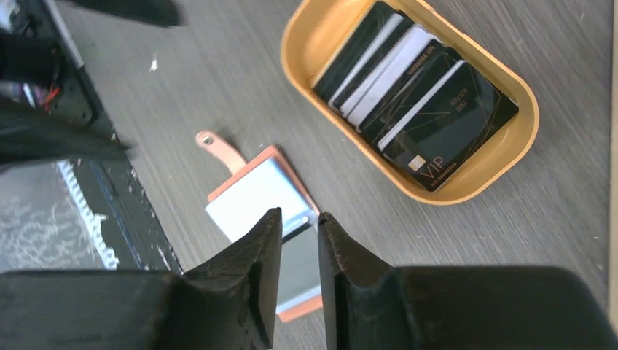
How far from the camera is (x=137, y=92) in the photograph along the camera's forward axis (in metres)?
0.376

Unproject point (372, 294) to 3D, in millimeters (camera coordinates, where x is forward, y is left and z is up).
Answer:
(44, -9, -16)

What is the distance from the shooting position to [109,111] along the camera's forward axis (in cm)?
39.8

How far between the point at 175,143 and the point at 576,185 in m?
0.373

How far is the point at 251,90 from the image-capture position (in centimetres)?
31.5

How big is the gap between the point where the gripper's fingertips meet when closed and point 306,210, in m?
0.149

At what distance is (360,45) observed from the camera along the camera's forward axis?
0.248m

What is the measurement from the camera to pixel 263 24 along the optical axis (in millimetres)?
302

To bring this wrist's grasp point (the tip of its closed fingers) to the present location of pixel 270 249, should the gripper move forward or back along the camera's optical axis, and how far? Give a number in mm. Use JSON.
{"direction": "back", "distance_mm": 37}

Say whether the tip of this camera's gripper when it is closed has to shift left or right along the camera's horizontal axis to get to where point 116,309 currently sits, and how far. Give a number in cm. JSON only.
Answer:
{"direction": "left", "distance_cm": 1.6}

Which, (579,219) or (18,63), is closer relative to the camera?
(579,219)

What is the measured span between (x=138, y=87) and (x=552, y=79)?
407mm

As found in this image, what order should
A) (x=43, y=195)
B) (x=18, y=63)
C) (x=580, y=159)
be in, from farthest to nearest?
(x=43, y=195)
(x=18, y=63)
(x=580, y=159)

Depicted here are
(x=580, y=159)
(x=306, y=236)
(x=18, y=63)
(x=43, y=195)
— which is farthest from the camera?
(x=43, y=195)

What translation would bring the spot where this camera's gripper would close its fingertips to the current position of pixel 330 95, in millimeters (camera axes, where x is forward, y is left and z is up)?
(114, -24, 87)

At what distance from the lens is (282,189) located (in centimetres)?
29.8

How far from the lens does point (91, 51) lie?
397 mm

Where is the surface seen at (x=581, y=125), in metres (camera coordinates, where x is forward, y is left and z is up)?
(0.219, -0.194, 0.037)

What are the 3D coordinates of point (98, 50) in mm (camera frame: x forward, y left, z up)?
(392, 261, 161)

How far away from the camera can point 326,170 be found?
0.295 m

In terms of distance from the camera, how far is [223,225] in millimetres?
328

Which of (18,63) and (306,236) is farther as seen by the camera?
(18,63)

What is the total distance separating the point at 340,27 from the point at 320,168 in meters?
0.124

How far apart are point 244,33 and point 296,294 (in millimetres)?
261

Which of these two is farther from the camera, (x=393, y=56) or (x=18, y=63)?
(x=18, y=63)

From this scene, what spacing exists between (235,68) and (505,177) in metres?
0.263

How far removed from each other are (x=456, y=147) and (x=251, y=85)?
0.197 meters
